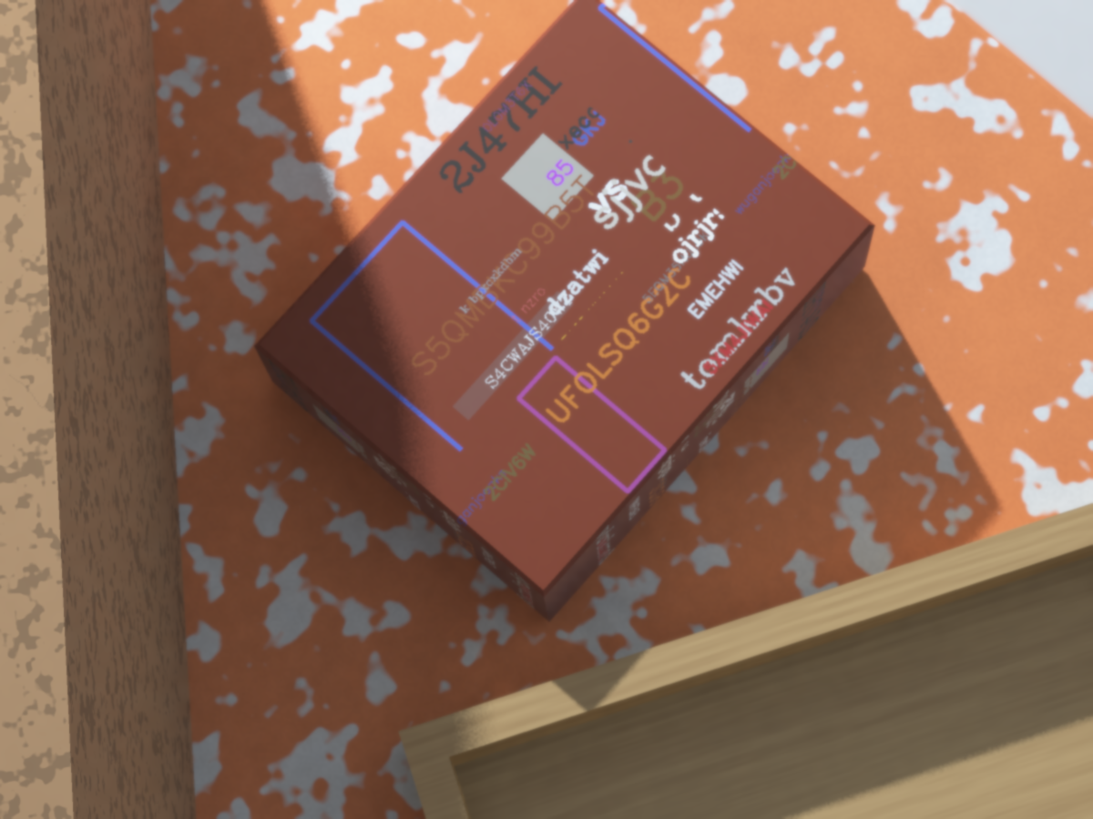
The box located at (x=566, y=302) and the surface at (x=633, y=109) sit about 3.8 centimetres from each other.
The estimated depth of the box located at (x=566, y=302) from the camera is 53.0 centimetres.
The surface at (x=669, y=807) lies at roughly 53.4 centimetres from the camera.
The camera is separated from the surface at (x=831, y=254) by 53.0 centimetres.
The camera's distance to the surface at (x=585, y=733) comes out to 53.7 centimetres.
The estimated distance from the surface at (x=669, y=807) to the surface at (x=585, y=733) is 2.0 centimetres.
